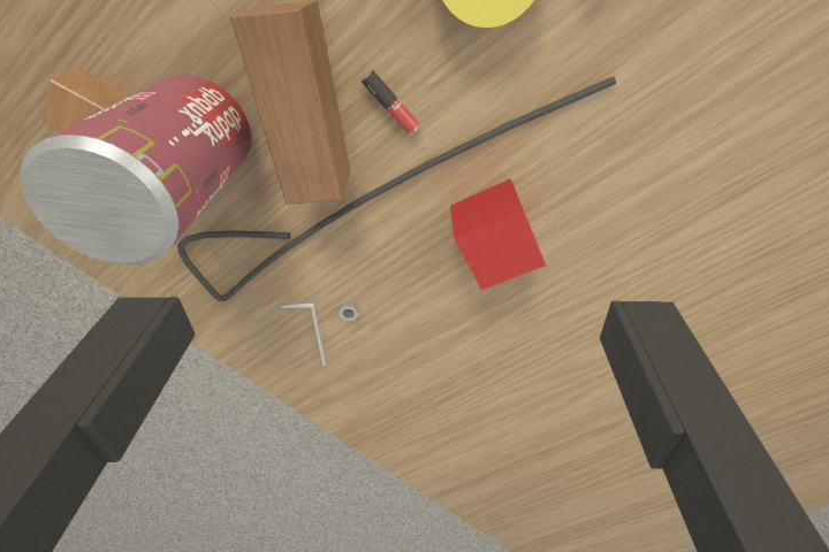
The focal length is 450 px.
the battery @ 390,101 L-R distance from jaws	Left: 2 cm
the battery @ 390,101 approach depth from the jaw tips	21 cm
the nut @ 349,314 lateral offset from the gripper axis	Left: 7 cm
